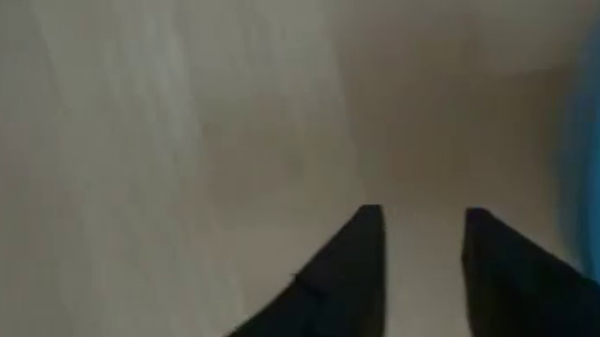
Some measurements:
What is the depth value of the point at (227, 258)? ~17.2 cm
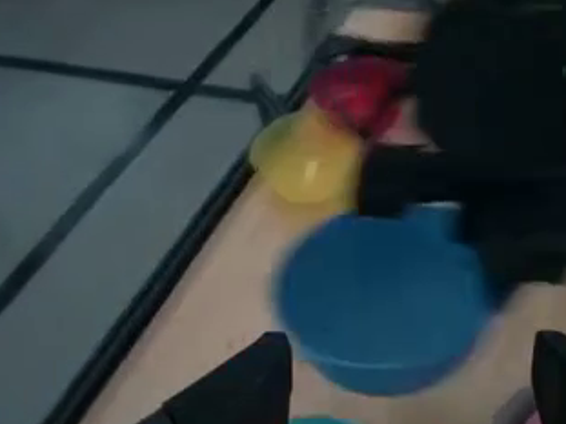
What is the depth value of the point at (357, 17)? ~89.7 cm
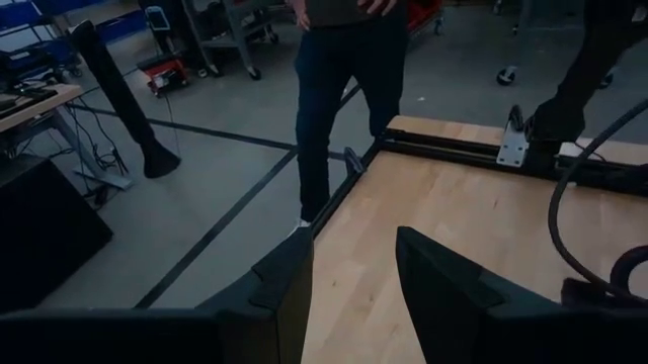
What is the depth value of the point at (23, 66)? ~214.0 cm
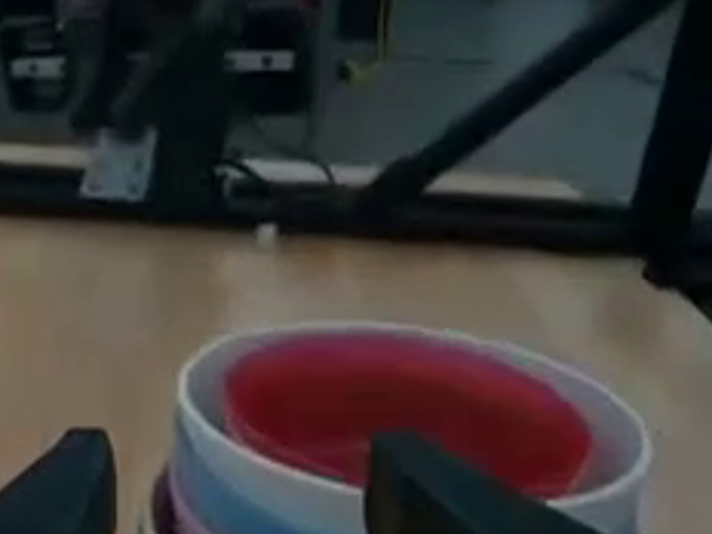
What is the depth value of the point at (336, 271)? ~73.6 cm
